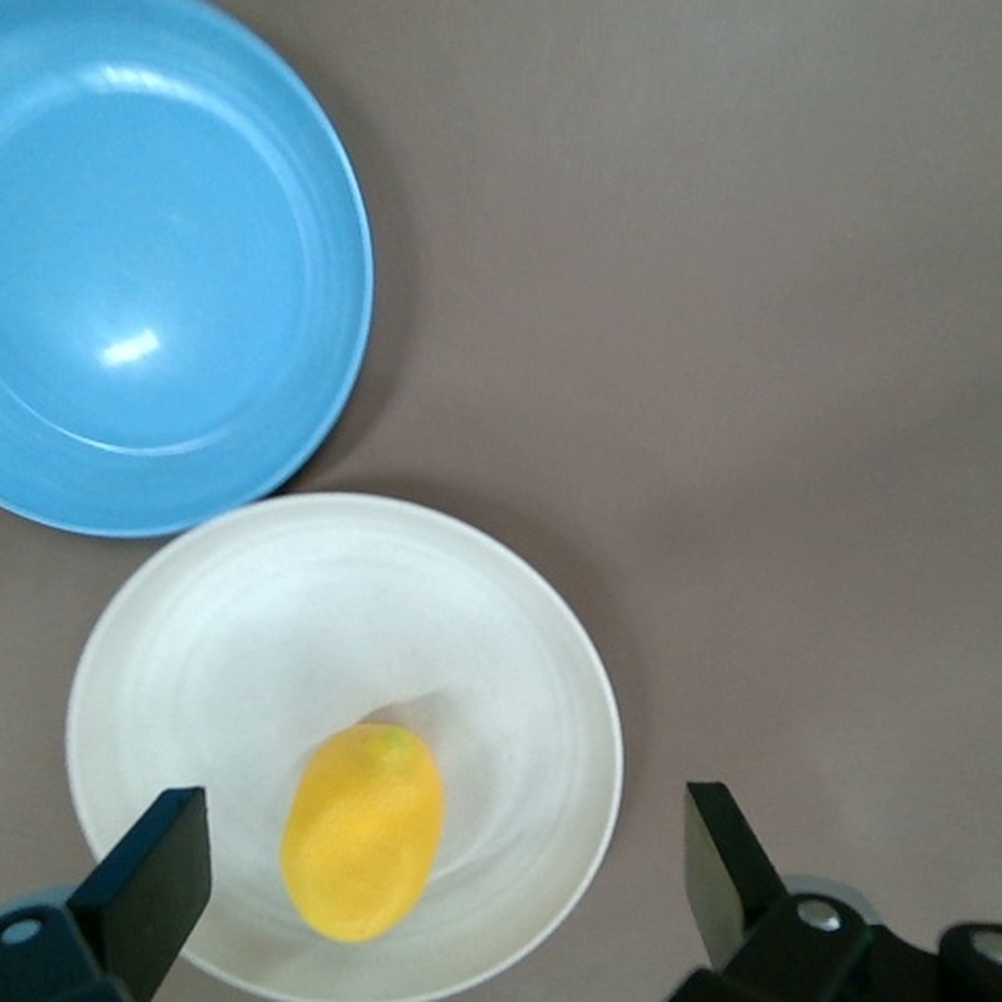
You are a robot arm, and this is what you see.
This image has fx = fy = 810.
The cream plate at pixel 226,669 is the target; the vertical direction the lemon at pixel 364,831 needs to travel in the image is up.
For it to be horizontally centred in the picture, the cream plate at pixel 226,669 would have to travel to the right.
